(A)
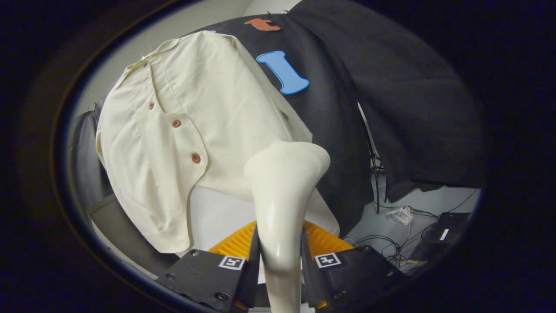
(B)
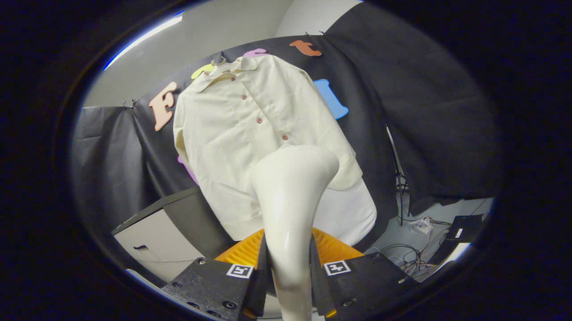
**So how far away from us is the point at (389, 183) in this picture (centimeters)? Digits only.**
83.1

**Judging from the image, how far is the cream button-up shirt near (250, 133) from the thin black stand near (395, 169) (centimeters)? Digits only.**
106.5

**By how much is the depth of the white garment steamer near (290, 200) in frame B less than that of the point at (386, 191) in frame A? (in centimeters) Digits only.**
79.3

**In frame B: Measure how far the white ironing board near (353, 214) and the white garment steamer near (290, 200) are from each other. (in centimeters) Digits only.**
29.1

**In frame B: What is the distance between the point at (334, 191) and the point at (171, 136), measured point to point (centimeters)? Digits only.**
83.1

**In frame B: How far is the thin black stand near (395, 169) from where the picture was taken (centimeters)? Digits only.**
89.4

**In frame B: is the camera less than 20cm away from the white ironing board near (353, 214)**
No.

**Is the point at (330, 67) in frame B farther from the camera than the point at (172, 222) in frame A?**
Yes.

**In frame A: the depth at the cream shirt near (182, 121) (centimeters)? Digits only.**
17.2

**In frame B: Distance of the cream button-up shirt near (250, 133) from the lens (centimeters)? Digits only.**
32.0

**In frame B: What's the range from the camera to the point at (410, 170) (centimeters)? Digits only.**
81.1

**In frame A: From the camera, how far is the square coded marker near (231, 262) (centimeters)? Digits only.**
5.9

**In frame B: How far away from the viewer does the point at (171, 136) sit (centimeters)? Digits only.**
59.1

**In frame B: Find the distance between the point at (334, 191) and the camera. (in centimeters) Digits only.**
33.0

